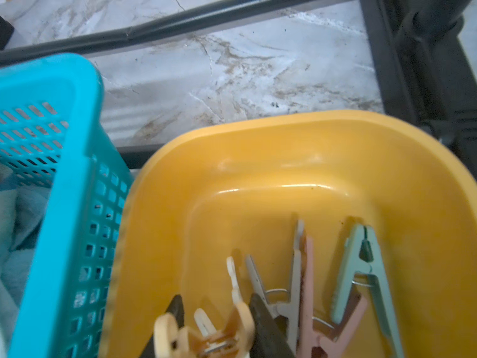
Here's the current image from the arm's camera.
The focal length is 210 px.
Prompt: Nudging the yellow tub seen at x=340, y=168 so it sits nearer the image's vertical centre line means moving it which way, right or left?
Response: left

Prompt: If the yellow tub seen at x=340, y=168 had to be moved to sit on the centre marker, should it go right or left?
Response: left

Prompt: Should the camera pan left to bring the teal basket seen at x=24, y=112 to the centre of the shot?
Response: yes

